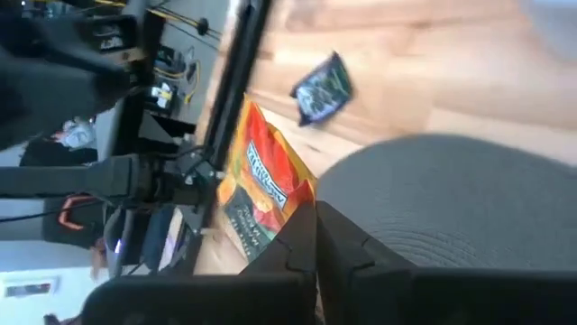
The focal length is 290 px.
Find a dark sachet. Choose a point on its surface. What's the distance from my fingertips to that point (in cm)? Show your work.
Where the fingertips would meet: pixel (314, 214), depth ≈ 10.9 cm
Dark sachet: pixel (322, 87), depth ≈ 33.1 cm
Forward = object depth - fingertip depth = 33.1 - 10.9 = 22.2 cm
Right of the fingertips ≈ 3.1 cm
Down from the fingertips ≈ -10.6 cm
Straight-line distance = √(forward² + right² + down²) = √(22.2² + 3.1² + (-10.6)²) = 24.8 cm
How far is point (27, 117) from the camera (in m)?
0.148
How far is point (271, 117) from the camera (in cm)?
41.9
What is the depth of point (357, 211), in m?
0.273
